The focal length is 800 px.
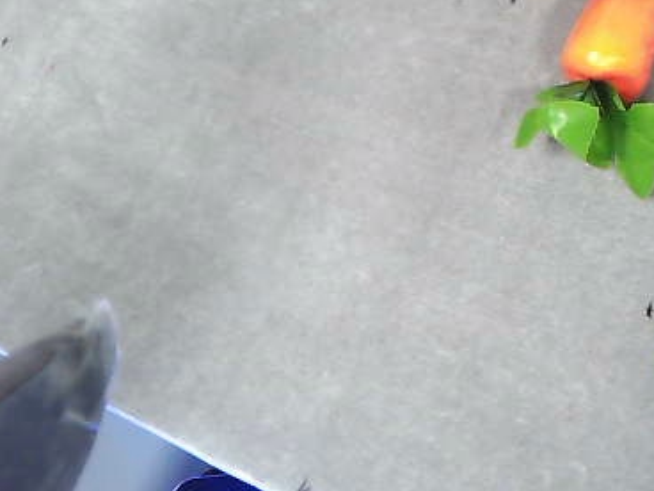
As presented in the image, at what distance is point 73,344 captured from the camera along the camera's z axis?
119 millimetres

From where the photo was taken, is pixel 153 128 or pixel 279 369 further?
pixel 153 128

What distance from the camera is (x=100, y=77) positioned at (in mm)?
453

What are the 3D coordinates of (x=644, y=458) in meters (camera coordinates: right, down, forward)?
(0.122, 0.082, 0.308)

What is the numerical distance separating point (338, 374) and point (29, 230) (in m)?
0.190

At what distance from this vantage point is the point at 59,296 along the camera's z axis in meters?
0.419

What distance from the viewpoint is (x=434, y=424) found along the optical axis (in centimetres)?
33.9

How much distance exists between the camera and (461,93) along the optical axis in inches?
14.81

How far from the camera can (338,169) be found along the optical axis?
38.7cm

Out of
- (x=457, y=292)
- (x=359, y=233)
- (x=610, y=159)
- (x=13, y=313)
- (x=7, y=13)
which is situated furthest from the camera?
(x=7, y=13)

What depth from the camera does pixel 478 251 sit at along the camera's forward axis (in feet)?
1.155

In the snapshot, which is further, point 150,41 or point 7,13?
point 7,13

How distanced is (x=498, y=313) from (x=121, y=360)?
180 millimetres

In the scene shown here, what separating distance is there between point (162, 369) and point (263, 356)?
5.1 centimetres

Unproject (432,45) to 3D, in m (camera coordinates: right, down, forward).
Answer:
(0.052, -0.099, 0.388)

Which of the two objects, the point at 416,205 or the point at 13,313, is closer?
the point at 416,205

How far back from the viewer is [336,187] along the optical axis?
384 millimetres

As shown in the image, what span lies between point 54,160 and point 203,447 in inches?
7.09

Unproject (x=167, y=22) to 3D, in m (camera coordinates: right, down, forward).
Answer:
(-0.089, -0.125, 0.448)

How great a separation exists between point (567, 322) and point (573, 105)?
0.299 ft

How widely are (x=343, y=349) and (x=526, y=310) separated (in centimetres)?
8.3

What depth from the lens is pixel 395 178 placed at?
1.232 feet

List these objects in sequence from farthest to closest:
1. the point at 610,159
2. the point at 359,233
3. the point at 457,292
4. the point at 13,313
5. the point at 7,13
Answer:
the point at 7,13 > the point at 13,313 > the point at 359,233 > the point at 457,292 > the point at 610,159
